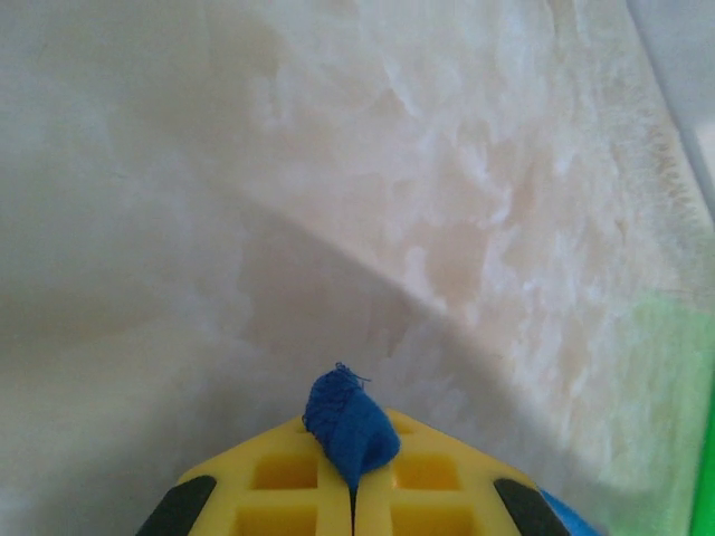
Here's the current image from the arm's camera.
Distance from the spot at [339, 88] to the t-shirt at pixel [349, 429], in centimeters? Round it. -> Best guess: 10 cm.
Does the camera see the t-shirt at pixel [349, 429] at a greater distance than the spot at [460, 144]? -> nope
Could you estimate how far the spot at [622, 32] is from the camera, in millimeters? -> It's roughly 264 mm from the lens.
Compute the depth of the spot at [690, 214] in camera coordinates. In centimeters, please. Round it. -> Roughly 40 cm.
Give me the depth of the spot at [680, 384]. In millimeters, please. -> Approximately 437 mm.
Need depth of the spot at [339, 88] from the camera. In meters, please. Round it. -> I'd estimate 0.13 m.
